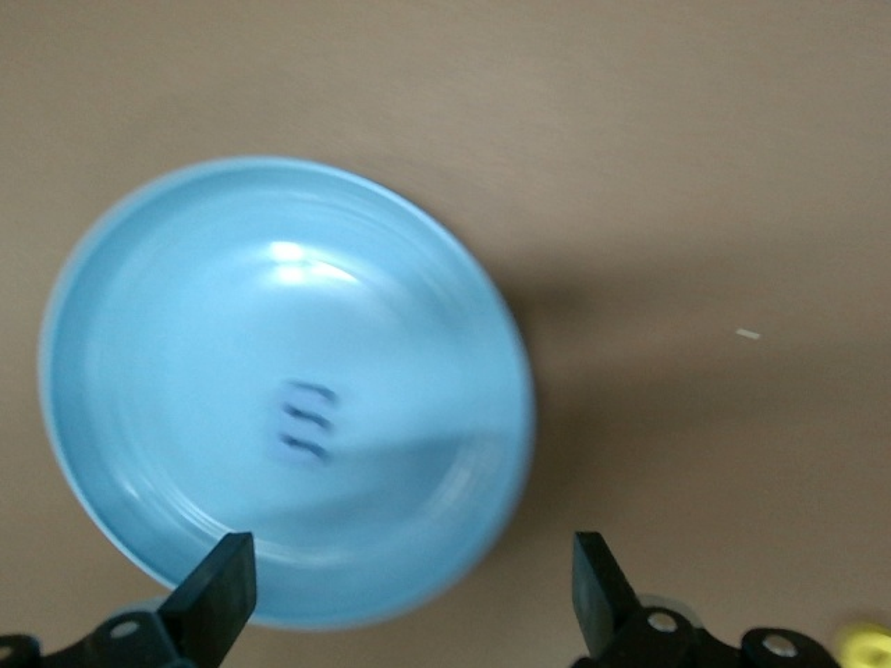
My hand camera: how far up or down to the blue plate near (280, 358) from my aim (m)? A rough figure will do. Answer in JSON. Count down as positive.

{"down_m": -0.05}

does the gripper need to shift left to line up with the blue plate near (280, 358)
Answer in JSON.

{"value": true}

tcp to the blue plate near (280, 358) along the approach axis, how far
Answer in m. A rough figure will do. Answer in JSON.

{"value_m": 0.07}

